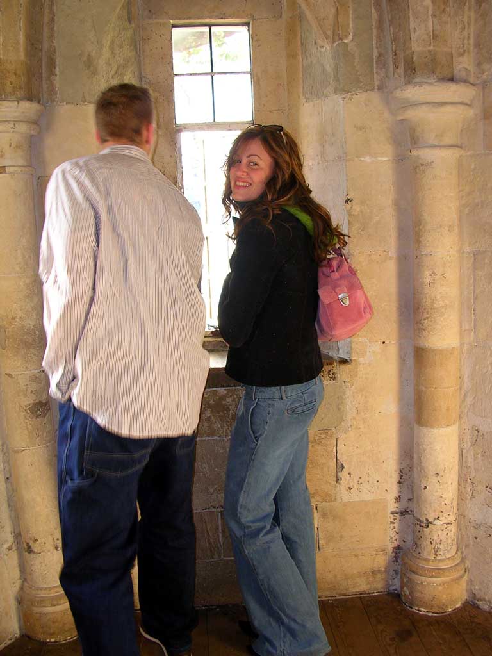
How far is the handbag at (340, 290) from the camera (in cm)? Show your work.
Edges: (338, 249), (335, 342)
Actual size: about 29.2 cm
Apparent size = sqrt((338 - 335)^2 + (342 - 249)^2) = 93 px
Focal length: about 720 px
Distance from the camera = focal length * actual size / apparent size = 720 * 29.2 / 93 = 226.1 cm
